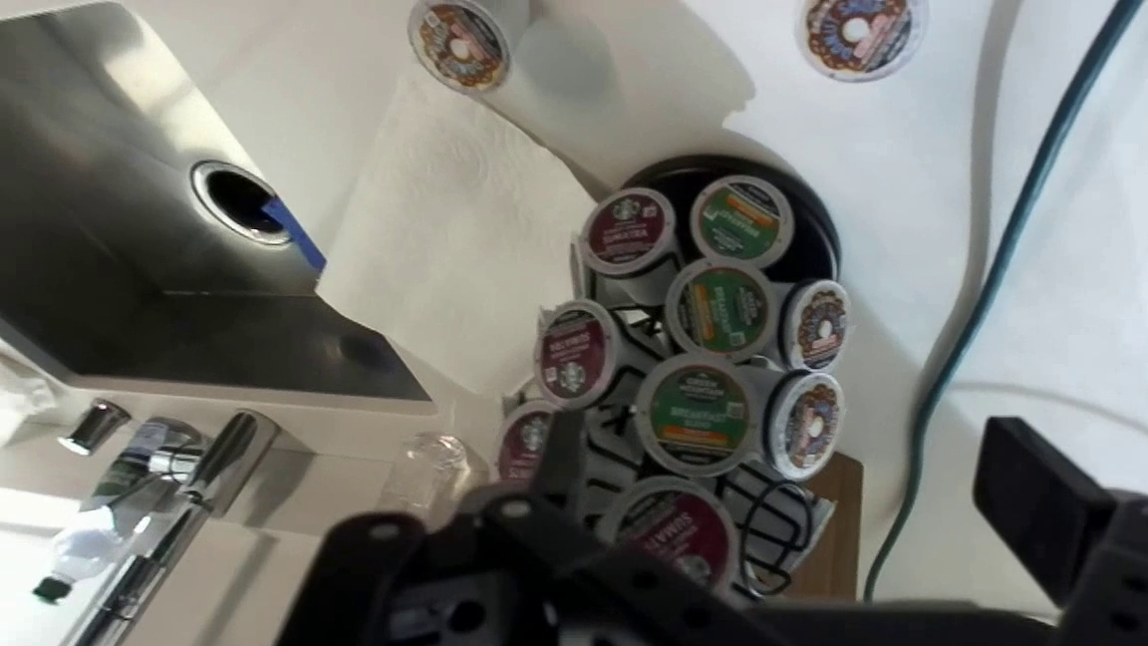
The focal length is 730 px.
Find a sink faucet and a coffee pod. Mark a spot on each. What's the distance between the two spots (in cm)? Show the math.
Sink faucet: pixel (210, 472), depth ≈ 85.4 cm
Coffee pod: pixel (595, 357), depth ≈ 29.1 cm
Offset in the image plane ≈ 50.3 cm
Depth offset = 85.4 - 29.1 = 56.3 cm
Straight-line distance = √(offset in the image plane² + depth offset²) = √(50.3² + 56.3²) = 75.5 cm
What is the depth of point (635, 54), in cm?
35.3
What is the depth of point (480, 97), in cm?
39.2
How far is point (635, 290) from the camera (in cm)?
33.3
